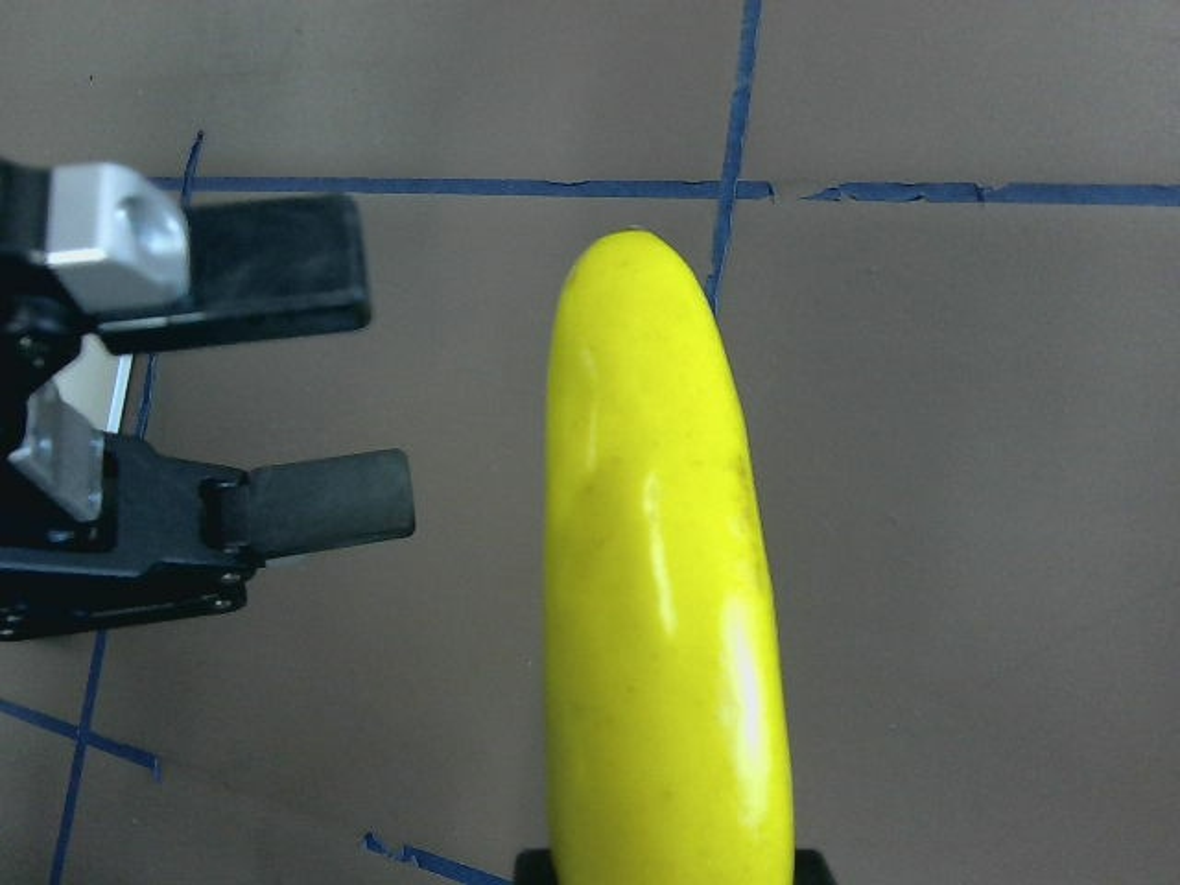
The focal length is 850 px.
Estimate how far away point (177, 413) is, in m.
0.595
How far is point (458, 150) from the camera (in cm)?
53.4
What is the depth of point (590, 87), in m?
0.504
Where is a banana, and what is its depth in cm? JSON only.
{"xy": [670, 766], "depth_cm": 11.9}
